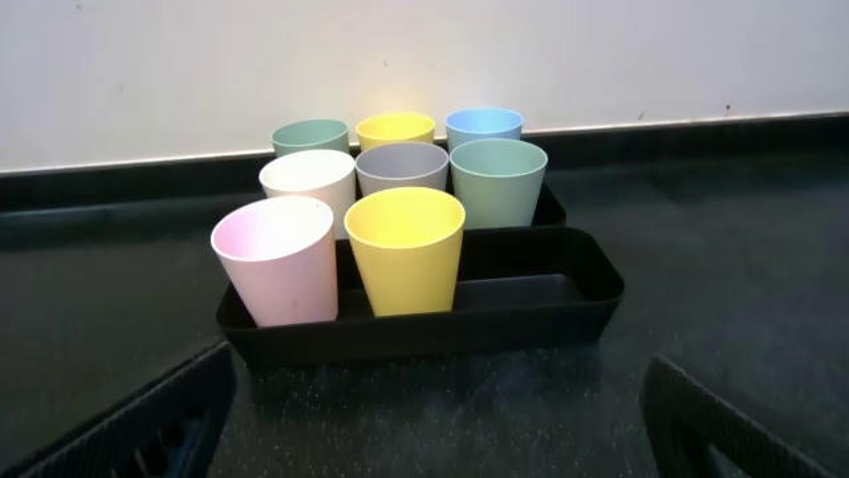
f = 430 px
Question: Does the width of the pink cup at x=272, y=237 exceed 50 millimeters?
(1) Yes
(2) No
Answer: 1

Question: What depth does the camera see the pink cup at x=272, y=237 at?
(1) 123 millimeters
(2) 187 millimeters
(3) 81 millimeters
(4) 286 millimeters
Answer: 4

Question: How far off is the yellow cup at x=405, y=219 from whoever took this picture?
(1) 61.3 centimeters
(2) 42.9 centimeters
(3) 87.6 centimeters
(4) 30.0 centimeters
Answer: 4

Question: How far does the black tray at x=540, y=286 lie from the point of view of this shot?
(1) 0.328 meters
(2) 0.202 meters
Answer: 1

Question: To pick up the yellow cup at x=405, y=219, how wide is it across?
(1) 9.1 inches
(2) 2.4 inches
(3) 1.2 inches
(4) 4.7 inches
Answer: 2

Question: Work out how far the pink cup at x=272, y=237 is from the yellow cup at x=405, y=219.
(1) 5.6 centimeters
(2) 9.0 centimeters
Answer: 2

